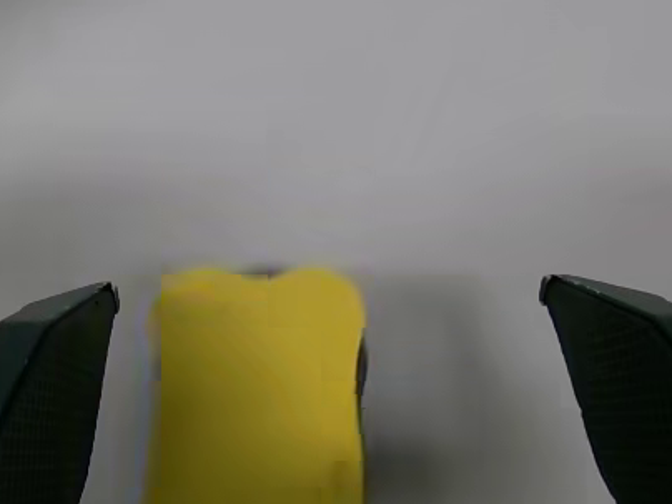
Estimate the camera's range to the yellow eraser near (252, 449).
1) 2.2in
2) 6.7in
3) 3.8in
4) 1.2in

3

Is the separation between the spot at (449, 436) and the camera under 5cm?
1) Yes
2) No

2

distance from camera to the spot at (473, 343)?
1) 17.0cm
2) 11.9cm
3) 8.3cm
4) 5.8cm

2

